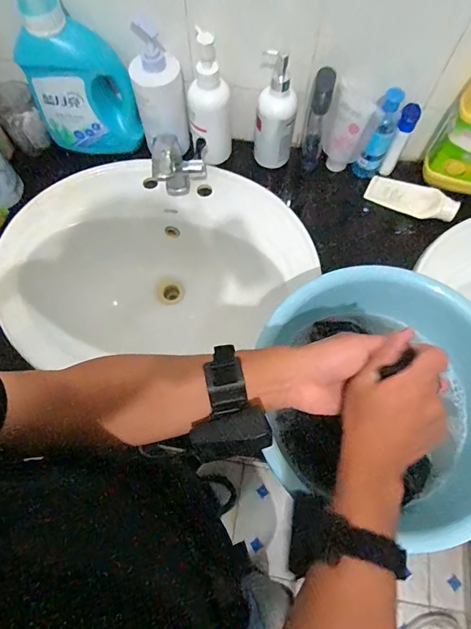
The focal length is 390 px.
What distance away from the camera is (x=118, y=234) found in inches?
28.29

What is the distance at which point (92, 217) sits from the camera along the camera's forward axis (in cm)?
69.5

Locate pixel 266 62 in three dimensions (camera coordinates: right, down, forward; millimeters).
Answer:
(48, -392, 614)

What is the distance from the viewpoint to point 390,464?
33.2cm

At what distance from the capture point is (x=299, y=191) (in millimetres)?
779

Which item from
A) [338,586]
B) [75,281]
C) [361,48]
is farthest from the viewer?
[75,281]

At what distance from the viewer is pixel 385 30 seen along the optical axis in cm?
55.1

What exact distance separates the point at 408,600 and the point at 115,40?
64.52 inches

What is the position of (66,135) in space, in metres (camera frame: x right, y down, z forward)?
(-0.307, -0.323, 0.713)

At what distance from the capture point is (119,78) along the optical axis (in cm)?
63.6

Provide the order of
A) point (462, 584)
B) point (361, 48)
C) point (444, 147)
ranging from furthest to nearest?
1. point (462, 584)
2. point (444, 147)
3. point (361, 48)

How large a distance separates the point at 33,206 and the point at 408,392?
0.655 meters

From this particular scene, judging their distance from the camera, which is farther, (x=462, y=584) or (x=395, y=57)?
(x=462, y=584)

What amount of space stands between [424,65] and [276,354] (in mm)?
516

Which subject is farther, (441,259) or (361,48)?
(441,259)

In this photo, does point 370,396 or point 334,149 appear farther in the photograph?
point 334,149

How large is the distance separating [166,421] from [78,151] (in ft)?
1.981

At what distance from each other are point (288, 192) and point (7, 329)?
57.7 centimetres

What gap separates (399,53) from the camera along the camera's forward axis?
0.574 metres

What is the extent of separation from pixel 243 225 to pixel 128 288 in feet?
0.843

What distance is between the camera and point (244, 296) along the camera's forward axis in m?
0.750

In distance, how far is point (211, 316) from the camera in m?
0.786

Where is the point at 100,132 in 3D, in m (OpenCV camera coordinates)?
(-0.243, -0.328, 0.711)
